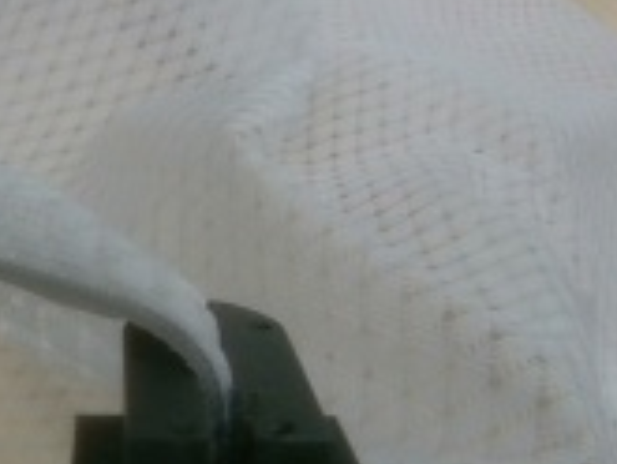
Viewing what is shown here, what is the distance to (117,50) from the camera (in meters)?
0.216

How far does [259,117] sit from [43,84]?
58 mm

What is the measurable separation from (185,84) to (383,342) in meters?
0.086

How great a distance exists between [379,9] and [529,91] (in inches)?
2.37

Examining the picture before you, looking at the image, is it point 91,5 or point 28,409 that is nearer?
point 28,409

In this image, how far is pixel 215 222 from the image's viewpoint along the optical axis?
20.1 cm

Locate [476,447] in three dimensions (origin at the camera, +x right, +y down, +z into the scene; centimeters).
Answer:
(3.7, 4.9, 19.2)

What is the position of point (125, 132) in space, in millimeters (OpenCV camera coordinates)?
(-48, -26, 211)

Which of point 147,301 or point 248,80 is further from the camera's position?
point 248,80

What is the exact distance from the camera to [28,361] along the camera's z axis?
0.180 meters

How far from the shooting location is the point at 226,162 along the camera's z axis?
8.04 inches

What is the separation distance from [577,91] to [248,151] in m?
0.169

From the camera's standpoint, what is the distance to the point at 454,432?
7.56 inches

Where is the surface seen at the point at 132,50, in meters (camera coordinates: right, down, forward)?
(-0.047, -0.048, 0.218)

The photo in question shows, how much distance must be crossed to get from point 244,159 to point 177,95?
0.029 meters

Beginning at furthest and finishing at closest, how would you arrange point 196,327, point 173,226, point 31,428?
point 173,226
point 31,428
point 196,327

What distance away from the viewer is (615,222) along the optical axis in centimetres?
30.3

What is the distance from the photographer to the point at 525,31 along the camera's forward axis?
1.122ft

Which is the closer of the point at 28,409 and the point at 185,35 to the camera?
the point at 28,409

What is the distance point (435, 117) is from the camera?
9.59 inches

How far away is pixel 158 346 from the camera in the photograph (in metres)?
0.097

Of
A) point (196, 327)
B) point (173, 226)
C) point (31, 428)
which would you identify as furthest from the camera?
point (173, 226)
